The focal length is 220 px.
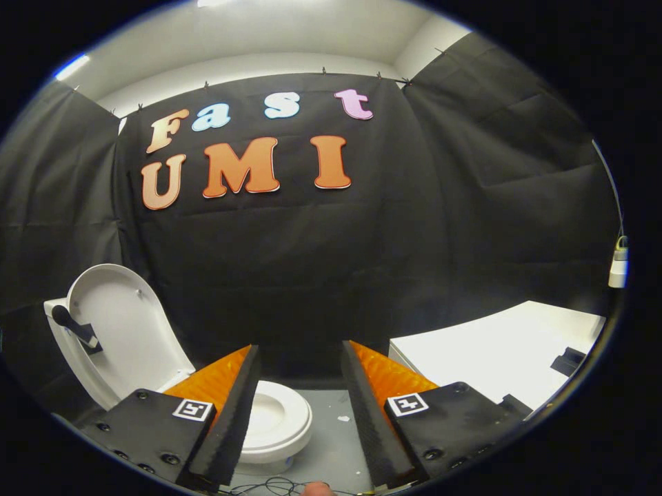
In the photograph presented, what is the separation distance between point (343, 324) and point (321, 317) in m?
0.131

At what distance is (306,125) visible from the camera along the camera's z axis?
3.552ft

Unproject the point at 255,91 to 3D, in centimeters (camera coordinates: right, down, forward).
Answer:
(-44.3, -120.5, 104.4)

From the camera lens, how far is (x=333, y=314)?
115.1 cm

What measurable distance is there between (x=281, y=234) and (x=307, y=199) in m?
0.245

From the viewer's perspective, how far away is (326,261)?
3.699 ft

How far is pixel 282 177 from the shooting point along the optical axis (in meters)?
1.085

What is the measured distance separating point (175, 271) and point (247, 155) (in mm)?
877

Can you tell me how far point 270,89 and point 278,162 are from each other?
697 mm

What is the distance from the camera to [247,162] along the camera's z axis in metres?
1.053

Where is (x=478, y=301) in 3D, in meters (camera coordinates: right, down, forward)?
(0.917, 0.358, 1.092)

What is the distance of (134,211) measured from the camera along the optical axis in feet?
3.304

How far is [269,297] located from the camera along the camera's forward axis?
1117 mm

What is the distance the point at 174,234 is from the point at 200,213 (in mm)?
226

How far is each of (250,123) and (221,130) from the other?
18.5cm

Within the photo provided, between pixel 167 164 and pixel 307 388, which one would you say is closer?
pixel 167 164

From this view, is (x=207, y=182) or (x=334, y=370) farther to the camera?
(x=334, y=370)

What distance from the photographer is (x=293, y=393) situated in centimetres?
50.1

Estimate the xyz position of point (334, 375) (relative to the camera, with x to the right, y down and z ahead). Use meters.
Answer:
(0.052, 0.929, 1.201)

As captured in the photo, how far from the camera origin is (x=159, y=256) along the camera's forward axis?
1.044m
